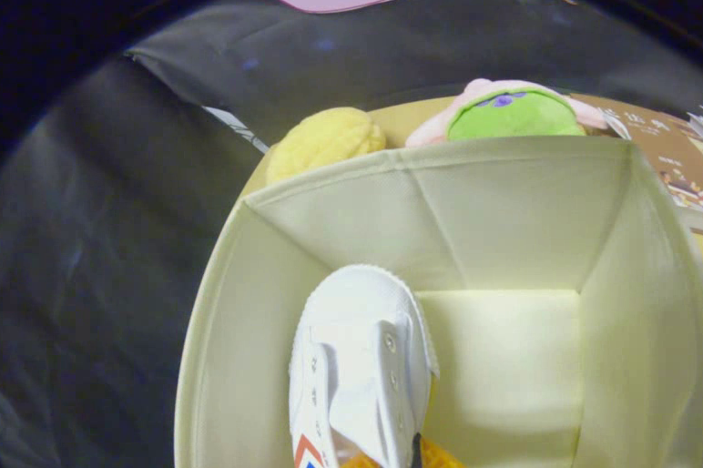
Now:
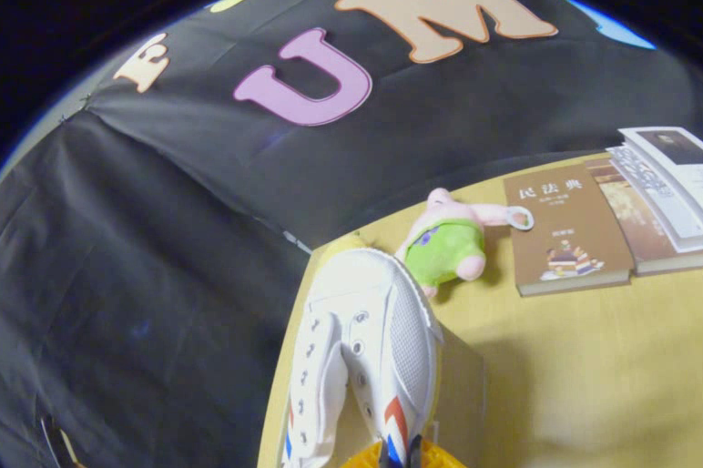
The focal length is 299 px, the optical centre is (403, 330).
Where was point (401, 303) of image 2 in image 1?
moved
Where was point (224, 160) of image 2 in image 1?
[202, 50]
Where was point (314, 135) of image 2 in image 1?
[323, 23]
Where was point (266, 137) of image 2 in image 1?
[261, 24]
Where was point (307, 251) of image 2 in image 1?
[263, 149]
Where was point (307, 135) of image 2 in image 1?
[313, 22]
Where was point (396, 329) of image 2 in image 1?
moved
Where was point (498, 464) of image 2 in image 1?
out of view
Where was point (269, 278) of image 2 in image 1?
[211, 182]
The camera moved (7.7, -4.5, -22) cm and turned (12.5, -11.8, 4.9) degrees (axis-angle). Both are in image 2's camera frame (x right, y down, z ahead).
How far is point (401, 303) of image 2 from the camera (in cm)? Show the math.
In image 1: it moved, so can't triangulate
Depth by eye ≈ 14.6 cm
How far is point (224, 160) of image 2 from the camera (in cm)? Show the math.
In image 1: (202, 50)
Lens distortion: too large to triangulate
Depth by eye ≈ 62.1 cm
